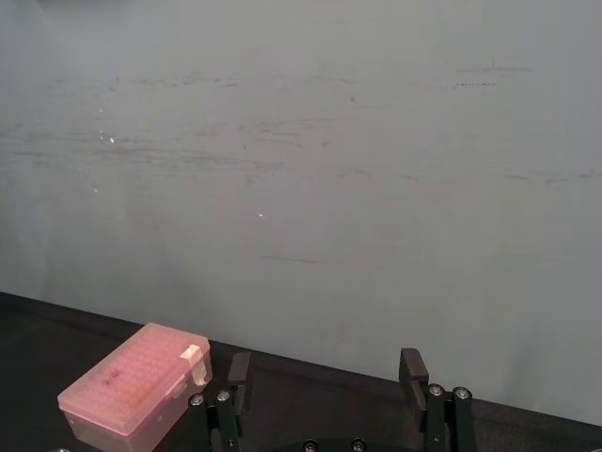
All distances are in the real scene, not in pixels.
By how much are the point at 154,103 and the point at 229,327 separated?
0.500 meters

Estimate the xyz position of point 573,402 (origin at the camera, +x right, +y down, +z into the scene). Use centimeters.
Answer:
(46.6, 29.6, 63.7)

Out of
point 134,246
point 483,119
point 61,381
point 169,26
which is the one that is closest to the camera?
point 61,381

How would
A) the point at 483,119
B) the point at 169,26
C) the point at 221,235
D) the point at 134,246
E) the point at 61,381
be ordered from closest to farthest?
1. the point at 61,381
2. the point at 483,119
3. the point at 169,26
4. the point at 221,235
5. the point at 134,246

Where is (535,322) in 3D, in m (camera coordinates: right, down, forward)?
(0.379, 0.149, 0.603)

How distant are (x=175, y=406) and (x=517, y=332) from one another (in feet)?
1.812

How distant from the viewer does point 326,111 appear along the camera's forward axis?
1.918 feet

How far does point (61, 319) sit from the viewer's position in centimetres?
52.5

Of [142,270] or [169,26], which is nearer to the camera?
[169,26]

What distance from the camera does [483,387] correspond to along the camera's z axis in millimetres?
685

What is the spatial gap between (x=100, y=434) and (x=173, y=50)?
0.581 meters

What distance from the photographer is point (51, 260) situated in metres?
0.985

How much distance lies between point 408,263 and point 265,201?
278 mm

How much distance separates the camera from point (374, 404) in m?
0.369

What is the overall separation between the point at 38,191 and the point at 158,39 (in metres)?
0.527

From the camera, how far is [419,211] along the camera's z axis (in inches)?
23.50

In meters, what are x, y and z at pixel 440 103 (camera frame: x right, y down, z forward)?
(0.194, -0.184, 0.525)

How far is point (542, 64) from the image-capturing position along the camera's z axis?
468 millimetres

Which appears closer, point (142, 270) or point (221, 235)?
point (221, 235)

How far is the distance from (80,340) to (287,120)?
0.441 meters

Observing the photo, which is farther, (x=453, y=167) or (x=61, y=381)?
(x=453, y=167)

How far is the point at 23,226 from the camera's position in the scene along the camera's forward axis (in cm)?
96.4

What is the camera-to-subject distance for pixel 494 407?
0.361 meters
